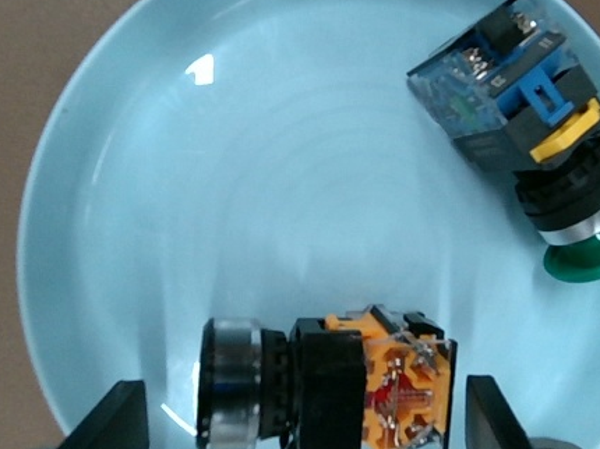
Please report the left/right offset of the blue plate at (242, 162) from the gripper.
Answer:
20 mm to the left to line up with the blue plate at (242, 162).
